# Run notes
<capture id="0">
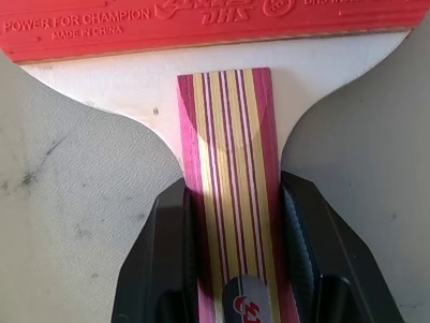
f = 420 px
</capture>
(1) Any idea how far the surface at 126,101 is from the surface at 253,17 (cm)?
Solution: 4.2 cm
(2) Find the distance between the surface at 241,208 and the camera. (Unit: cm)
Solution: 11.5 cm
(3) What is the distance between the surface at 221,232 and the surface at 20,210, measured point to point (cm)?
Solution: 7.0 cm
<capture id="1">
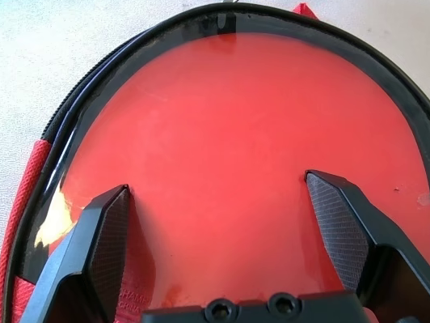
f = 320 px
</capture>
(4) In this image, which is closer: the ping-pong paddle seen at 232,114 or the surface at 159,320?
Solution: the surface at 159,320
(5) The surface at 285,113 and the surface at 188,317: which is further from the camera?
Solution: the surface at 285,113
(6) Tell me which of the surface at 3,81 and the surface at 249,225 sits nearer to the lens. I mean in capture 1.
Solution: the surface at 249,225
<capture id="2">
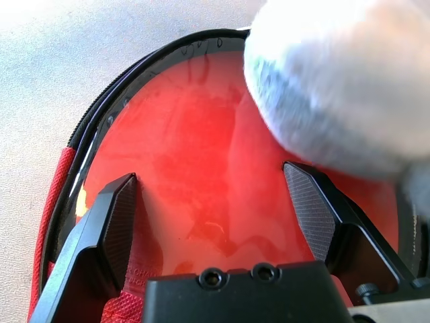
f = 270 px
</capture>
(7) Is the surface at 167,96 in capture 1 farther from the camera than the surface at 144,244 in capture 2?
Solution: yes
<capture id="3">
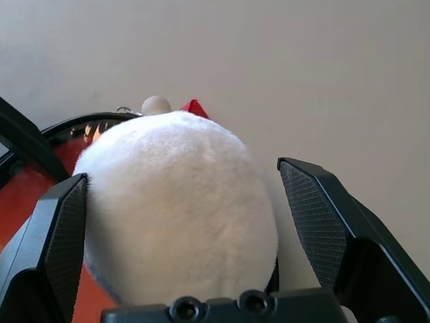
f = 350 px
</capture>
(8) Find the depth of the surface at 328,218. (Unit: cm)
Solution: 9.7 cm
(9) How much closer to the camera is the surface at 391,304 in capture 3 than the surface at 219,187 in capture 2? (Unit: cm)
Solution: 4.8 cm
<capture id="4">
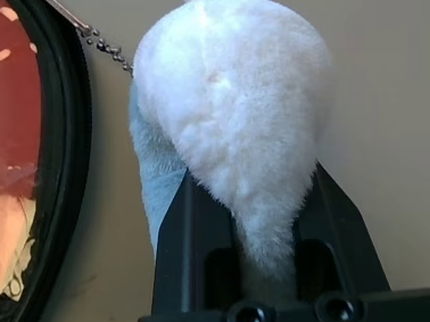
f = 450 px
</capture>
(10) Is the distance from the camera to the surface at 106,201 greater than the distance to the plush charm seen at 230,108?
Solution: yes
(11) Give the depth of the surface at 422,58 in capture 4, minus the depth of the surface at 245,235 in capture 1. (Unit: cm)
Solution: 9.3 cm
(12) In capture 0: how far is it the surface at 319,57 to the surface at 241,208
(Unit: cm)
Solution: 4.8 cm
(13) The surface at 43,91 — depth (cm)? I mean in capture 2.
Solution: 15.8 cm
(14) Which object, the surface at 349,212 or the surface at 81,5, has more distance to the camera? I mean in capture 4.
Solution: the surface at 81,5
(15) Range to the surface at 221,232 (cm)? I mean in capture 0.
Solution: 11.5 cm
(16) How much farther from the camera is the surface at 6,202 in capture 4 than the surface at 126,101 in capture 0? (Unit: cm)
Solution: 4.1 cm
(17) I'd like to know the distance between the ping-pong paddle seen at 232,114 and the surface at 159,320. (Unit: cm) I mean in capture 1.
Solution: 9.8 cm
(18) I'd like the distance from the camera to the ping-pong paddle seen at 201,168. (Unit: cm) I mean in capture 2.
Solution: 12.9 cm
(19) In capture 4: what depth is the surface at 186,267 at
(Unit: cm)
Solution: 8.7 cm
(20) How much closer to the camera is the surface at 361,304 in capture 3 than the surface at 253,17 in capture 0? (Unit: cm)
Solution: 2.5 cm
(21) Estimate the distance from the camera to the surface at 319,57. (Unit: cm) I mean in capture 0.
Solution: 11.8 cm
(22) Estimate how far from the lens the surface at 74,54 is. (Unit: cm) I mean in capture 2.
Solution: 16.8 cm
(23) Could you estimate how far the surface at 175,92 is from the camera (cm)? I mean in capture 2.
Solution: 14.3 cm
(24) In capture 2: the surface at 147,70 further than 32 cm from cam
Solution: no
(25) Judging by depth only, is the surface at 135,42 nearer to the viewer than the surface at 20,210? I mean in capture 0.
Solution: yes
